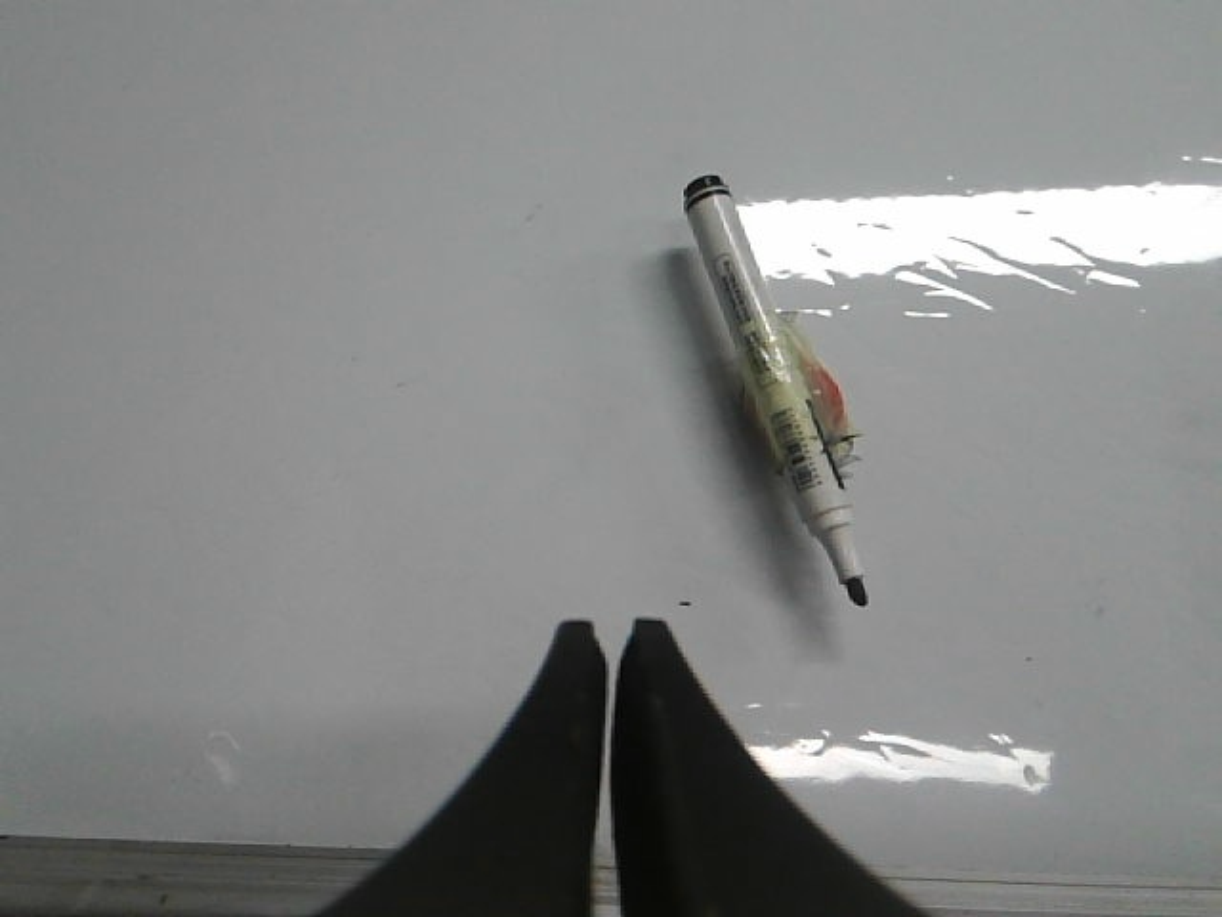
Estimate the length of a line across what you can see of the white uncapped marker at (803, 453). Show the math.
Physical span ≈ 13.3 cm
Opposite edges: (693, 182), (865, 603)
Span in the image = √((865 - 693)² + (603 - 182)²) = 455 px
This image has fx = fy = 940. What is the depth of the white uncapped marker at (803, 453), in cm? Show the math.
Depth = focal length · physical span / span in the image = 940 · 13.3 / 455 = 27.5 cm
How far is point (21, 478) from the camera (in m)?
0.283
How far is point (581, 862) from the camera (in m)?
0.068
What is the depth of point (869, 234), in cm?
31.0
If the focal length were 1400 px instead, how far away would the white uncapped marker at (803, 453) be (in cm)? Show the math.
Depth = focal length · physical span / span in the image = 1400 · 13.3 / 455 = 40.9 cm
